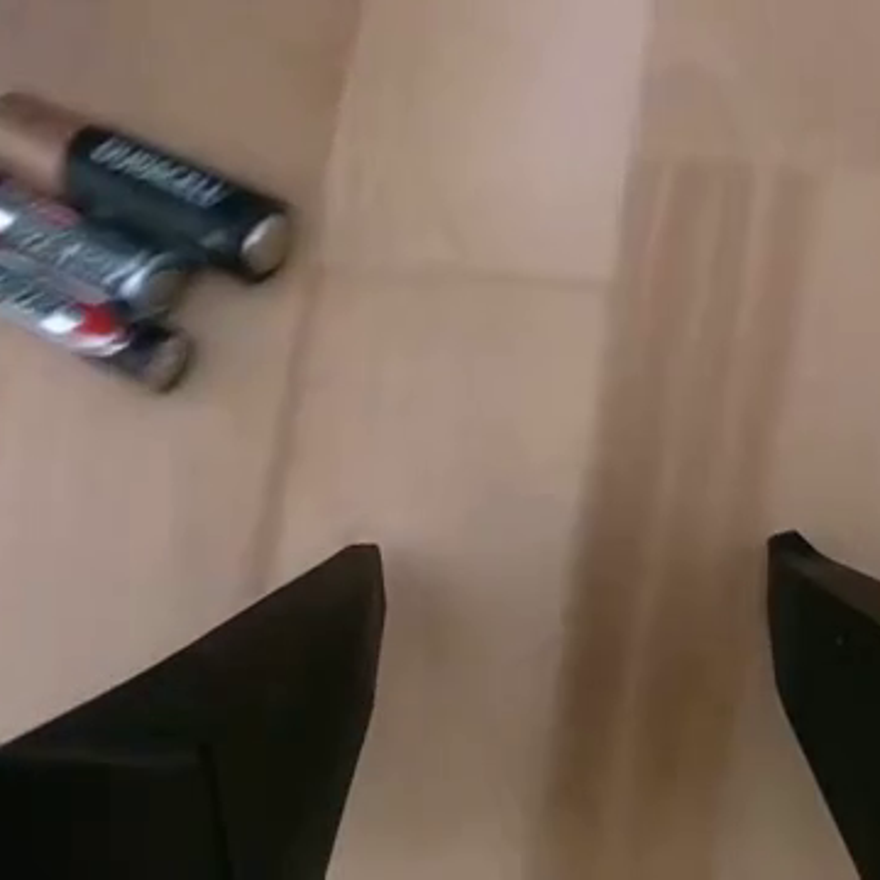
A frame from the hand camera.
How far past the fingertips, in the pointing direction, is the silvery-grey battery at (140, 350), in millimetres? Roughly 21 mm
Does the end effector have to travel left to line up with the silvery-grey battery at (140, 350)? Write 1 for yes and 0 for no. 1
